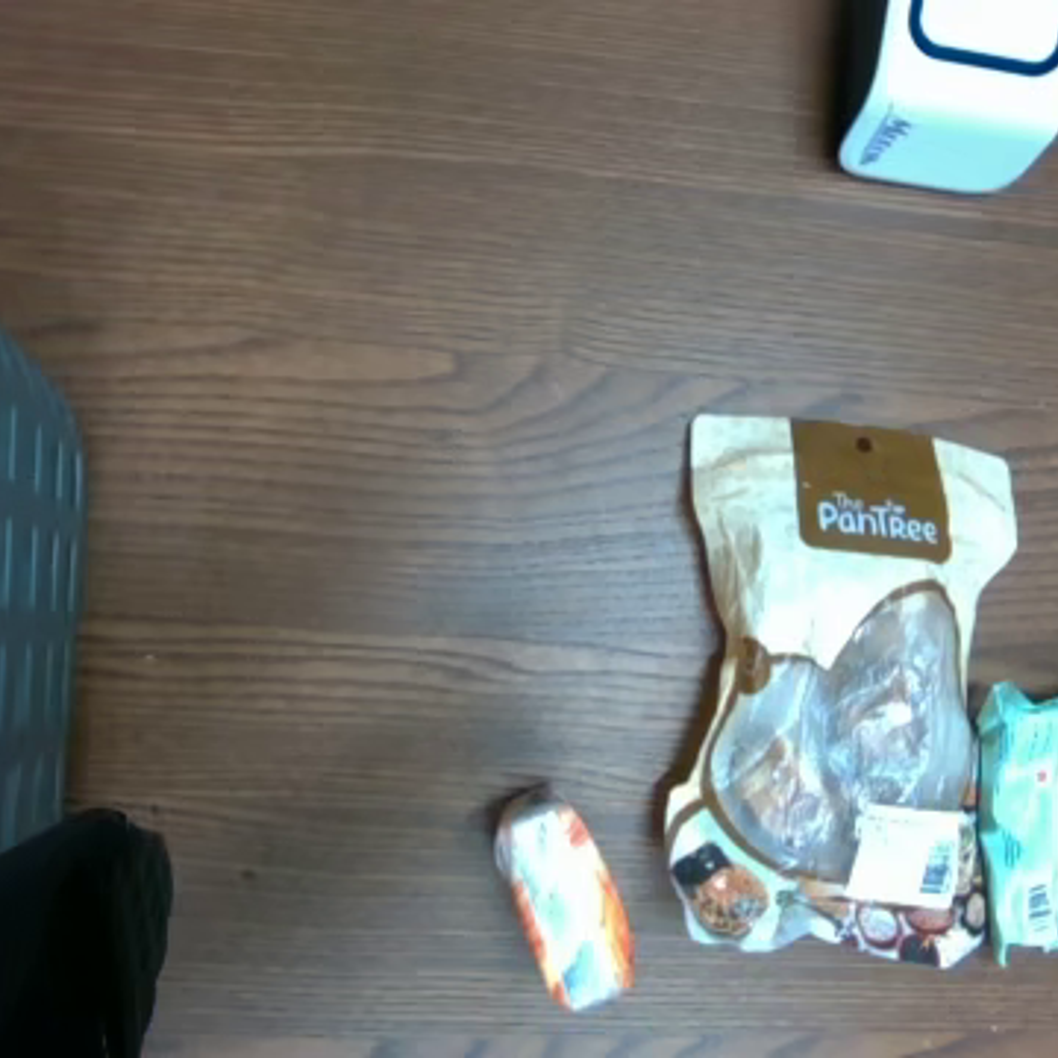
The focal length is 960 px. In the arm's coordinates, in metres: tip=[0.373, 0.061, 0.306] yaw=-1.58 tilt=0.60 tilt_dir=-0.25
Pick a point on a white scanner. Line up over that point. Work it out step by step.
White scanner: at (962, 63)
Spot straight below the gripper: (484, 703)
Error right in the image: about 0.188 m
Error up in the image: about 0.267 m
Image right, in the arm's axes = (cos(yaw), sin(yaw)) = (cos(-1.58), sin(-1.58)) = (-0.009, -1.000)
Image up, in the arm's axes = (-sin(yaw), cos(yaw)) = (1.000, -0.009)
Move = error right * image right + error up * image up = 0.188 * (-0.009, -1.000) + 0.267 * (1.000, -0.009) = (0.265, -0.190) m
Goal = tip + move = (0.373, 0.061) + (0.265, -0.190) = (0.638, -0.129) m
Length of the move = sqrt(0.265^2 + (-0.190)^2) = 0.326 m
Already lined up (within 0.02 m)? 0.326 >= 0.02, so no
